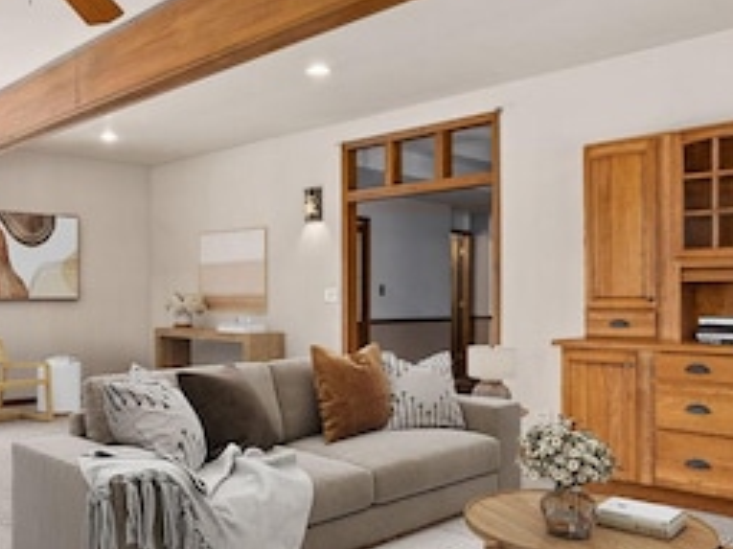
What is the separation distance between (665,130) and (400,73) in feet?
5.63

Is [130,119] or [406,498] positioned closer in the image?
[406,498]

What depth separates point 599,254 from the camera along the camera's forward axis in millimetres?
4967

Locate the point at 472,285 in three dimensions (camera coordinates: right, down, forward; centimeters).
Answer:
(122, 15, 945)

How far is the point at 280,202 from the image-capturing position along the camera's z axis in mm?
7400

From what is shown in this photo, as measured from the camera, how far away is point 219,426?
3491 mm

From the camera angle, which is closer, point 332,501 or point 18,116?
point 332,501

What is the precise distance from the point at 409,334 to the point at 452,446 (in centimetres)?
450

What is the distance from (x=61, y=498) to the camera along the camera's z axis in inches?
108

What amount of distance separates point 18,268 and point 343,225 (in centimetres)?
353

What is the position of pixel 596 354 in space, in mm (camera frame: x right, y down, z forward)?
(1337, 489, 4755)

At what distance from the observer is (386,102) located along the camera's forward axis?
6183 mm

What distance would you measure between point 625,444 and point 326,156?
3668 millimetres

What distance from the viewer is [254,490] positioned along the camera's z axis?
9.71ft

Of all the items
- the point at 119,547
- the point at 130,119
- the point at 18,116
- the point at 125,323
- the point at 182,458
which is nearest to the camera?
the point at 119,547

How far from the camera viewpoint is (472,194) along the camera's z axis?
8.49 metres

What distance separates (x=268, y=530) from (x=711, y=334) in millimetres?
2931

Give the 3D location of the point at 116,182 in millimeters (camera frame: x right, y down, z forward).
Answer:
(-2913, -1050, 8528)

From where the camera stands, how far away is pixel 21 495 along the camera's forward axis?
3.01 meters

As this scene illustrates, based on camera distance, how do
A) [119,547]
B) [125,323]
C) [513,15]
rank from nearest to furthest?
[119,547] < [513,15] < [125,323]

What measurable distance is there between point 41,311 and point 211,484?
18.7 feet

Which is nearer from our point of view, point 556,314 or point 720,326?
point 720,326

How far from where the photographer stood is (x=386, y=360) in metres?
4.49
